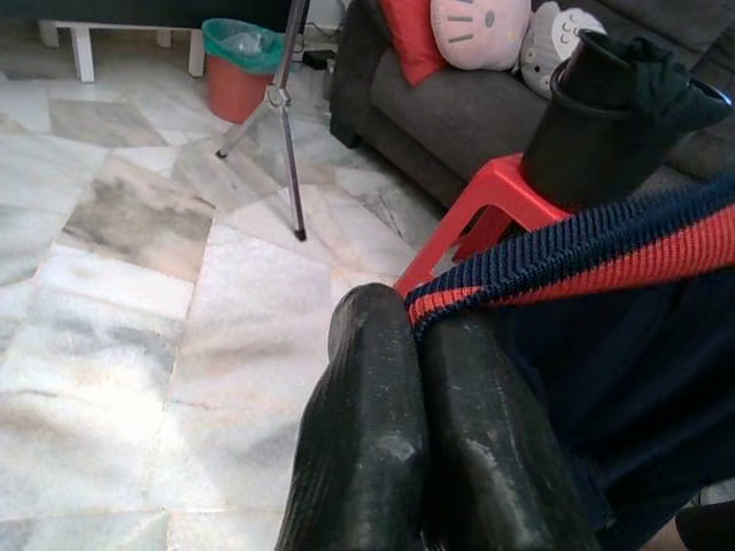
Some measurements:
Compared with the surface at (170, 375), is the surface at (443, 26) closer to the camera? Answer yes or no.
No.
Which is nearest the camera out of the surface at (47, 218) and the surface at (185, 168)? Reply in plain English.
The nearer one is the surface at (47, 218).
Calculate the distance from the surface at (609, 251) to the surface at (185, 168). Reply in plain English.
About 140.0 centimeters apart.
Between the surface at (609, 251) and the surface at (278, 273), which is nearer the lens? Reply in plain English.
I'd say the surface at (609, 251).
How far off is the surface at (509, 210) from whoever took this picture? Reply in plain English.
I'd say 100.8 centimeters.
